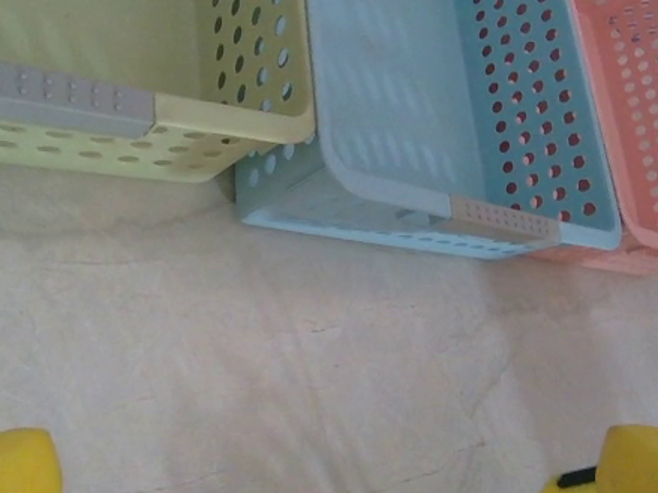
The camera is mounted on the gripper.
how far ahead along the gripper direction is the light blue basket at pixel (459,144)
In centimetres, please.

The light blue basket at pixel (459,144) is 31.5 centimetres ahead.

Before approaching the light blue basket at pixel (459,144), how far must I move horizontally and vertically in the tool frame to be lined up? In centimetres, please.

The alignment correction needed for the light blue basket at pixel (459,144) in the end effector's frame is 9.2 centimetres right and 4.6 centimetres down.

